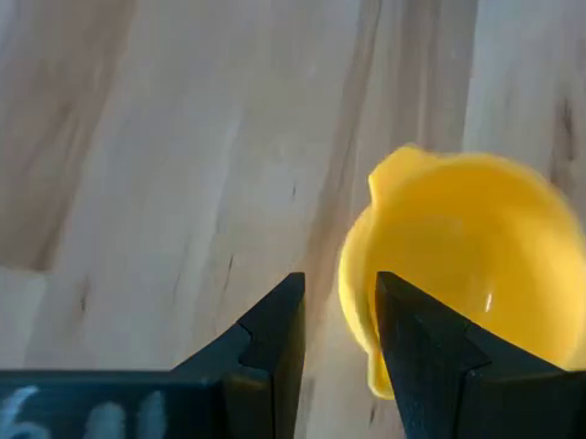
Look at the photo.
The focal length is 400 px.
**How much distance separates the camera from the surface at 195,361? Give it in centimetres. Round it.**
Approximately 6 cm.

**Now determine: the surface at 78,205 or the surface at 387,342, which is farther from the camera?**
The surface at 78,205.

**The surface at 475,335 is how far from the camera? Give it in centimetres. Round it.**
Approximately 7 cm.

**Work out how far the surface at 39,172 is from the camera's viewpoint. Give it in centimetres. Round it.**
Approximately 13 cm.

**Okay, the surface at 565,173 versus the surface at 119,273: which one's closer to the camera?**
The surface at 119,273.

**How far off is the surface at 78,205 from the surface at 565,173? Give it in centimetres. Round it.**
Approximately 19 cm.

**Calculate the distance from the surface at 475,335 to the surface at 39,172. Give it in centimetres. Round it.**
Approximately 13 cm.

